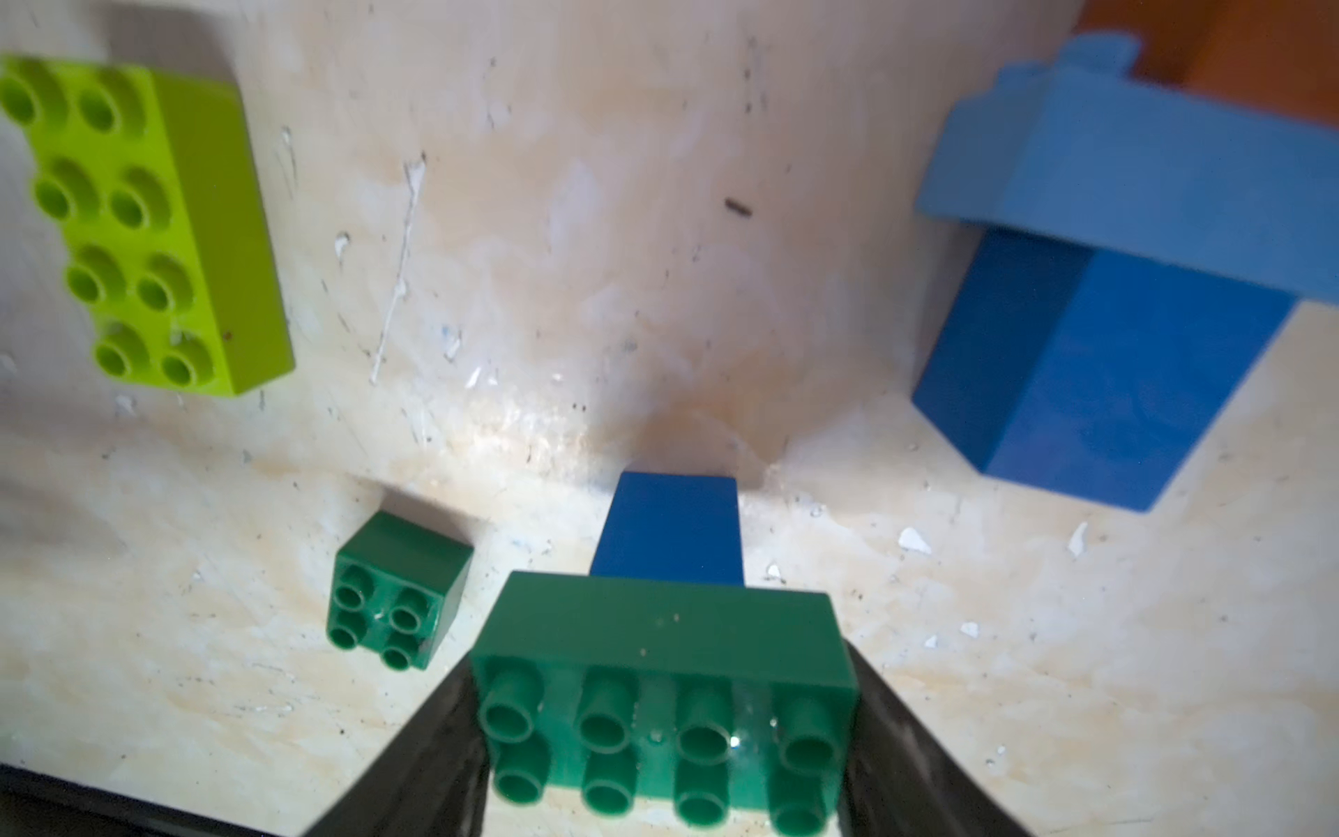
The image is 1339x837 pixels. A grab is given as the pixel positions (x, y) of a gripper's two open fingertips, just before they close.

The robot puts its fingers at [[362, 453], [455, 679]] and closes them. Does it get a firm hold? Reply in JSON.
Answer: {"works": true}

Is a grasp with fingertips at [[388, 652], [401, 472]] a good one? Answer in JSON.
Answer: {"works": true}

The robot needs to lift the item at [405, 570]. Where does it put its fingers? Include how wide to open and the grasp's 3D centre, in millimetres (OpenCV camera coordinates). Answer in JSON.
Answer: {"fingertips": [[326, 544], [492, 613]], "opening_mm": 55, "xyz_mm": [-76, 52, 147]}

